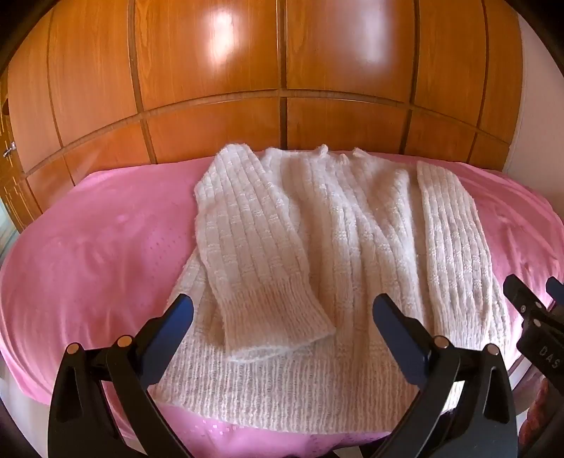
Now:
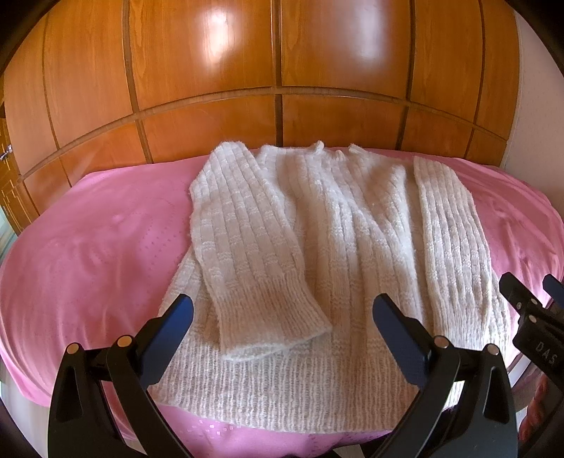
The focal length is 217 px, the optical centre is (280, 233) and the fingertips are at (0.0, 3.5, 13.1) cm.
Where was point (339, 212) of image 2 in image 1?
[343, 217]
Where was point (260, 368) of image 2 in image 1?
[264, 370]
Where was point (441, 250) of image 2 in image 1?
[443, 255]
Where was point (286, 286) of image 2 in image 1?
[291, 289]
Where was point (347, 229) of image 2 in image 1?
[351, 233]
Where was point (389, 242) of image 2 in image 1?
[392, 247]
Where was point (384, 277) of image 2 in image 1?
[387, 281]
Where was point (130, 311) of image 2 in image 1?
[134, 311]
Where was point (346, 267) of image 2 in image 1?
[350, 271]
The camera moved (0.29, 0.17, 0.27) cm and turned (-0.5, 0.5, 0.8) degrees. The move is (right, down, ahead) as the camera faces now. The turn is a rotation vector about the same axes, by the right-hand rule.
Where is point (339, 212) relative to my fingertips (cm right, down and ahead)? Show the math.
Match in image 1: (343, 217)
Lens distortion: small
With the camera's turn undone = (343, 217) rotated by (0.5, -0.5, -0.8) degrees = (341, 214)
Disparity in x = 341 - 339 = 2 px, too small to triangulate
Estimated depth ≈ 21.7 cm
Right of the camera ≈ 6.1 cm
Down from the camera ≈ -2.1 cm
Offset = (right, down, depth) - fingertips = (6.1, -2.1, 21.7) - (0.0, 3.5, 13.1) = (6.1, -5.6, 8.6) cm
Between the fingers? no
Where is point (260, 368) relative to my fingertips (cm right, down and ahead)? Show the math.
Match in image 1: (264, 370)
Lens distortion: too large to triangulate
Estimated depth ≈ 13.7 cm
Right of the camera ≈ -1.5 cm
Down from the camera ≈ 10.0 cm
Offset = (right, down, depth) - fingertips = (-1.5, 10.0, 13.7) - (0.0, 3.5, 13.1) = (-1.5, 6.5, 0.6) cm
Between the fingers? no
